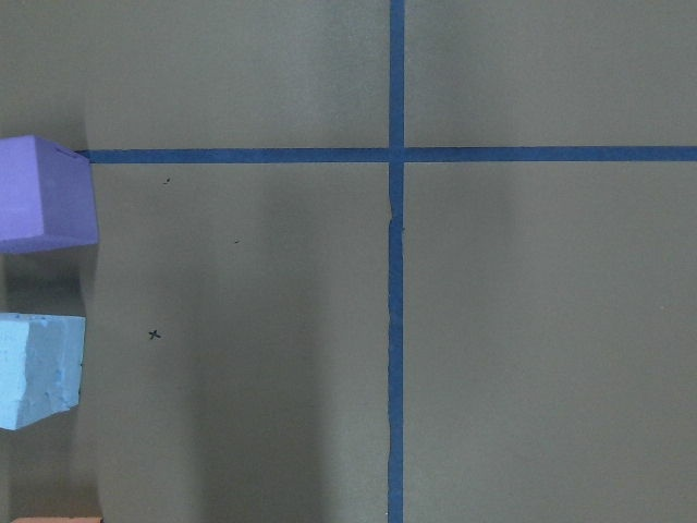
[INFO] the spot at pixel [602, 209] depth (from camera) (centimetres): 34.0
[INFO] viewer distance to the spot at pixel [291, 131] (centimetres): 34.8
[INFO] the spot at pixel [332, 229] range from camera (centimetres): 34.5
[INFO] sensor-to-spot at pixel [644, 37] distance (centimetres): 34.3
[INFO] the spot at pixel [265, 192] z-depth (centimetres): 34.7
